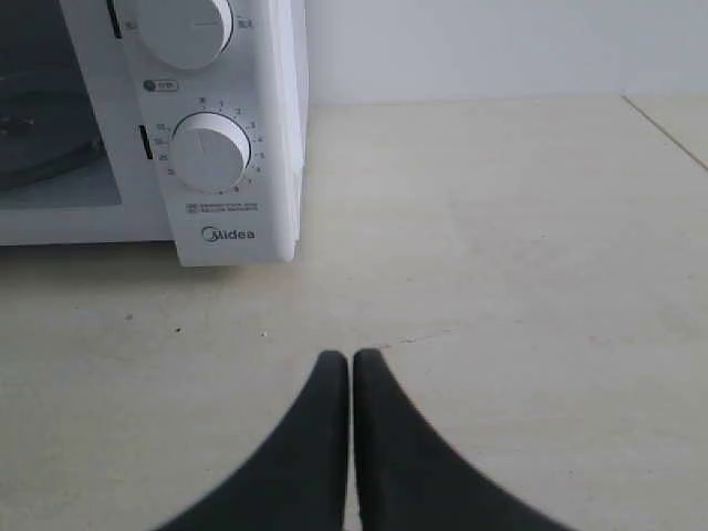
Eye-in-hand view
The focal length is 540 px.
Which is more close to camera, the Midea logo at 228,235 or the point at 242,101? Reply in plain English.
Between the Midea logo at 228,235 and the point at 242,101, the lens is nearest to the point at 242,101.
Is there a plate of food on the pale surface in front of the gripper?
No, there isn't.
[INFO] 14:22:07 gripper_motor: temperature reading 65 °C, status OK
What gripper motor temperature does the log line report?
The log line reports a gripper motor temperature of 65 °C.
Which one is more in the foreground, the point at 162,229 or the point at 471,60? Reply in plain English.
Comparing how far the point at 162,229 and the point at 471,60 are from the camera, the nearer is the point at 162,229.
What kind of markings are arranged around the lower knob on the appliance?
Small numbers and tick marks are arranged in a ring around the lower knob.
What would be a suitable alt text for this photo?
A robot gripper's dark fingers point across a pale, bare surface toward a white microwave with two round knobs.
